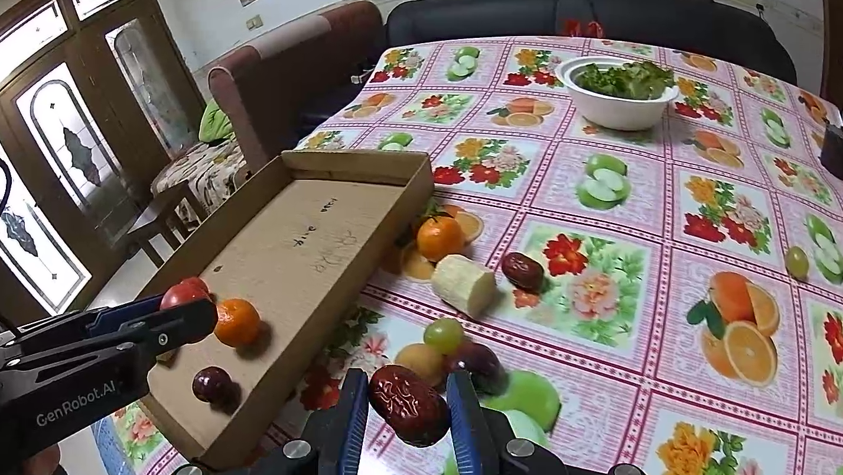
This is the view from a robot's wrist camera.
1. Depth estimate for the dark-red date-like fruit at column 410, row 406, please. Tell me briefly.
4.2 inches.
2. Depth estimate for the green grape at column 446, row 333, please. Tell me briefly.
8.1 inches.
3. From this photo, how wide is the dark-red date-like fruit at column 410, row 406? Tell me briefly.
Around 0.7 inches, I'd say.
